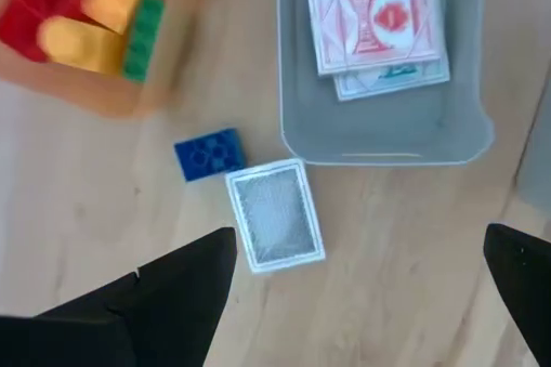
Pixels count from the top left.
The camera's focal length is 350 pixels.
need width of the card at (276, 215)
Roughly is fine.
Answer:
For the card at (276, 215), the width is 7 cm.
What width must the gripper clear to close on the blue brick at (207, 155)? Roughly is fine.
Answer:
For the blue brick at (207, 155), the width is 3 cm.
What's the distance to the card at (276, 215) from the camera position? Roughly is fine.
Answer:
The z-distance from the camera to the card at (276, 215) is 30 cm.
Measure the blue brick at (207, 155) for me, longest side. Roughly is fine.
Answer:
The overall length of the blue brick at (207, 155) works out to 5 cm.
If I'm looking through this camera, how far away is the blue brick at (207, 155)? Roughly is fine.
Answer:
The blue brick at (207, 155) lies at roughly 28 cm from the camera.
